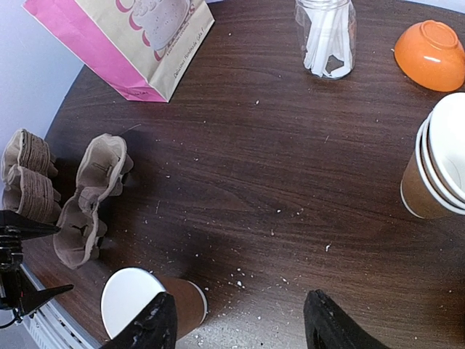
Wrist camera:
If this photo were printed on thin paper and viewed from the front, which side would the cup at 126,299 be on, right or left? left
If the camera turned toward the cup at 126,299 and badly overshot, from which edge of the view would the cup at 126,299 leave, left or right? right
